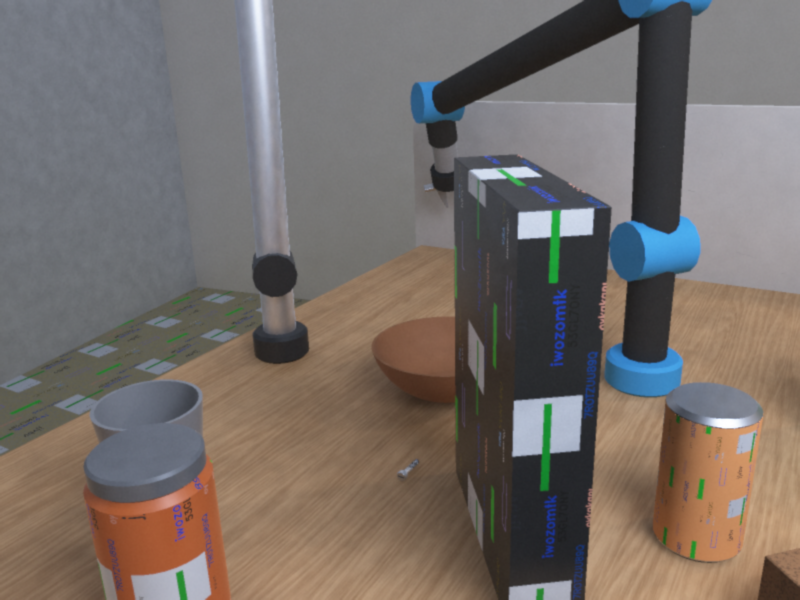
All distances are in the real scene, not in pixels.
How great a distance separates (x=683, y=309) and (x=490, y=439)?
2.096 ft

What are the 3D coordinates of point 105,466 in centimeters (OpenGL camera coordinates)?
(-18.0, -10.2, -44.4)

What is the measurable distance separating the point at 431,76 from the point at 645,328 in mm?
2488

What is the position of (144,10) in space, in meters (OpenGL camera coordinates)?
(-1.187, 1.345, -3.367)

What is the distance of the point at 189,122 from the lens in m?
3.61

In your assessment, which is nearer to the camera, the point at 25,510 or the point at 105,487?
the point at 105,487

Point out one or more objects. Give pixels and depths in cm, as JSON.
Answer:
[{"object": "box", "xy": [528, 368], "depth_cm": 42.4}]

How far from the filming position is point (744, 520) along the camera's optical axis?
539 mm

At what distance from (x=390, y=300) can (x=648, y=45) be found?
54.2cm

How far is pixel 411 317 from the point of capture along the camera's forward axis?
1042mm

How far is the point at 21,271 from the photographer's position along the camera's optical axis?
289.4 cm

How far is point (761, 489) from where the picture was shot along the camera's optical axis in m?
0.63

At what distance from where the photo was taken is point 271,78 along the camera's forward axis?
80.8 centimetres

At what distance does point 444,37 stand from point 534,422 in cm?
280.7

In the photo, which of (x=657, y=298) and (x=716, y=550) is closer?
(x=716, y=550)

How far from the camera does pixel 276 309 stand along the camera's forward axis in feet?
2.93

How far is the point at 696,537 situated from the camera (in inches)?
21.11

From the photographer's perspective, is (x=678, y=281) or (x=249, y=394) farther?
(x=678, y=281)
